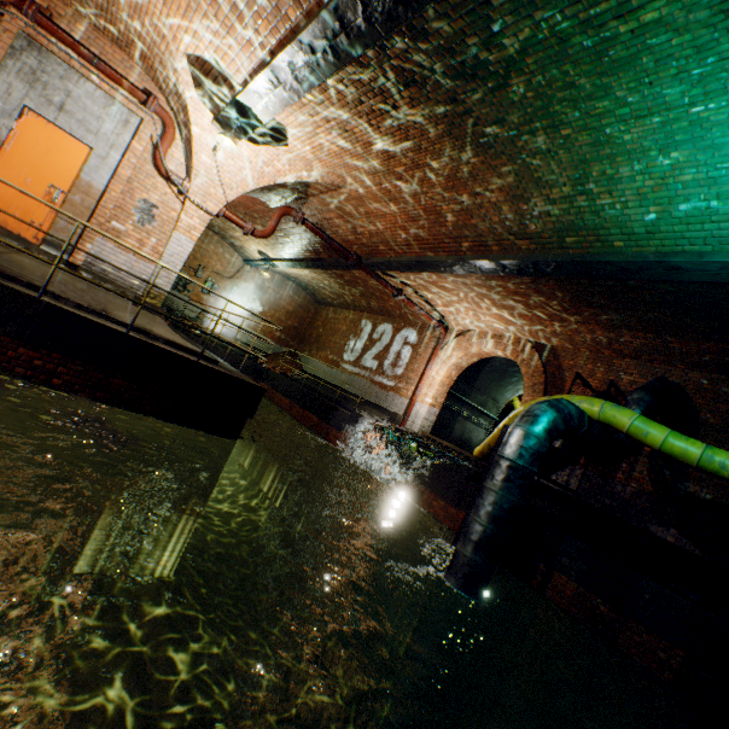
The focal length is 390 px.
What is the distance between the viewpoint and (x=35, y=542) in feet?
20.6

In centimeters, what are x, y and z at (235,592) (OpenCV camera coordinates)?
(-324, 573, 961)

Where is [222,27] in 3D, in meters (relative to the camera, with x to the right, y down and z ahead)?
(-2.00, -4.75, 5.43)

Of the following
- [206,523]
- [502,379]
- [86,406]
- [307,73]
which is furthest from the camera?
[502,379]

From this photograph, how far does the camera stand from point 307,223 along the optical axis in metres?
10.1

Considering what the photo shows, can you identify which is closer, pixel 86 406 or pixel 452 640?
pixel 452 640

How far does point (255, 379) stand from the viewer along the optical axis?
1863 cm

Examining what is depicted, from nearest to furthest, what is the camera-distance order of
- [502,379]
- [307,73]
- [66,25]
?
1. [307,73]
2. [66,25]
3. [502,379]

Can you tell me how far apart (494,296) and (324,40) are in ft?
25.2

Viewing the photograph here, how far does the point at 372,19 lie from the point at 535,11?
62.3 inches

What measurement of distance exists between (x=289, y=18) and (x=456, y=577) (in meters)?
7.61

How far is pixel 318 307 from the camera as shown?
73.0 ft

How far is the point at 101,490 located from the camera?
22.0 feet

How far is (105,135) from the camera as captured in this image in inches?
291

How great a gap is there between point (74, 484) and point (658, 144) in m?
9.65

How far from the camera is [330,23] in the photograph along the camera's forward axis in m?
4.29

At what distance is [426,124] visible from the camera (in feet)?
18.8

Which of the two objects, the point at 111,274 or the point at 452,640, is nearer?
the point at 452,640

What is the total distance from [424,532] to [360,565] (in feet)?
8.10

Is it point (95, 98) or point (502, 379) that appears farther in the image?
point (502, 379)

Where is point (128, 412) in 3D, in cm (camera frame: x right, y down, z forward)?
(-415, 84, 670)

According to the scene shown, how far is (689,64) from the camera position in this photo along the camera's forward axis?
12.0ft

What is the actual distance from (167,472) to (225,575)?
14.6 ft
